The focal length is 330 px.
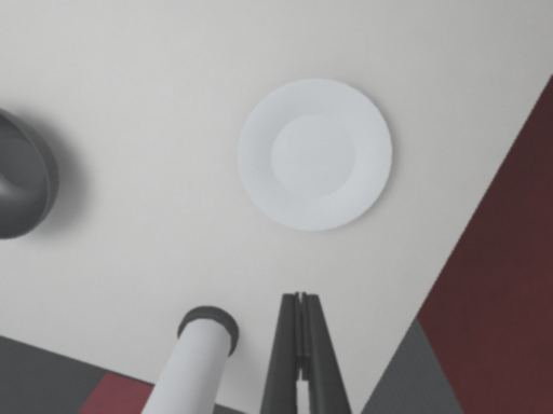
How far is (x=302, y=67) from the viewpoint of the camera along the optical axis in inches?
14.85

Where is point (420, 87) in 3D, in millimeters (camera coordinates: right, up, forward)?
(161, 133, 374)

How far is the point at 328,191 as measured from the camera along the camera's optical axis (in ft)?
1.368

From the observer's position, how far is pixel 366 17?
1.168 ft

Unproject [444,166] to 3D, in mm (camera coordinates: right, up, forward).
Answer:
(201, 48, 399)

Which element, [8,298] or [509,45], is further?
[8,298]

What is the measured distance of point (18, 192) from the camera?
452mm

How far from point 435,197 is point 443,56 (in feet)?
0.527

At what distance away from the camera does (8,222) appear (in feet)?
1.427

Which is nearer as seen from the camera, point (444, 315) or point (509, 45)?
point (509, 45)

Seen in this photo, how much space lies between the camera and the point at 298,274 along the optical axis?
0.463 meters

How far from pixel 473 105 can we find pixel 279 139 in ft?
0.728

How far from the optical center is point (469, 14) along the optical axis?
0.347 m

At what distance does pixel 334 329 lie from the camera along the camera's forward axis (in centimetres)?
48.7

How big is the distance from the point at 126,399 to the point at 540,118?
2000mm

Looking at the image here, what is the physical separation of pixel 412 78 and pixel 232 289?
0.355 m

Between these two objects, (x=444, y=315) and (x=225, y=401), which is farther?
(x=444, y=315)
